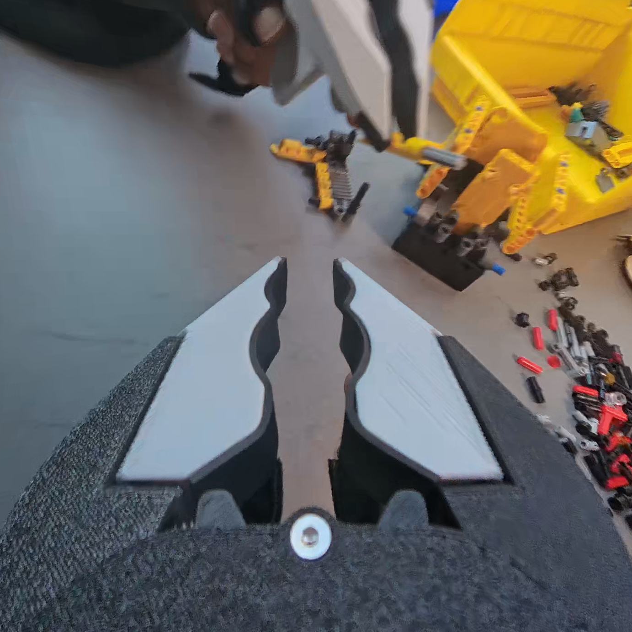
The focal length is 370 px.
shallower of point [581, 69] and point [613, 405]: point [613, 405]
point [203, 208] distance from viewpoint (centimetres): 21
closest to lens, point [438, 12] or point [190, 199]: point [190, 199]
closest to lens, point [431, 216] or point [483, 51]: point [431, 216]
